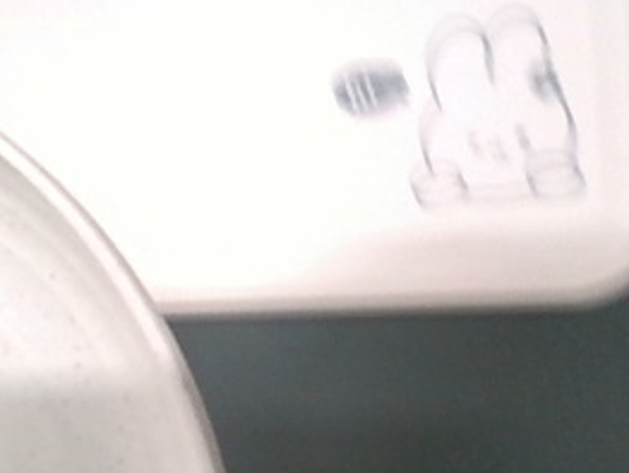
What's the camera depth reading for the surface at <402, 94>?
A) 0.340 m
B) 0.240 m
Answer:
A)
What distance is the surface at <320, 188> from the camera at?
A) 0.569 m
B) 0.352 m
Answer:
B)
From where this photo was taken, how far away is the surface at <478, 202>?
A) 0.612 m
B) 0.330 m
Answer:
B)
